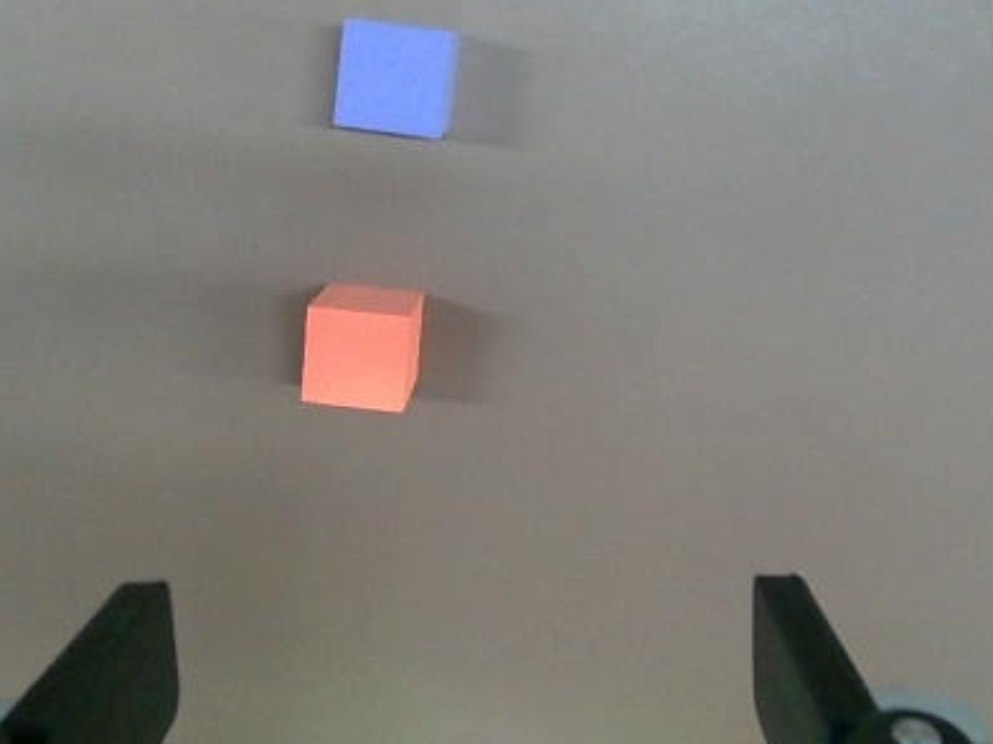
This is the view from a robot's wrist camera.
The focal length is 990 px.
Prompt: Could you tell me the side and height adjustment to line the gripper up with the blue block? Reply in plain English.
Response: 59 mm to the left and 108 mm up to line up with the blue block.

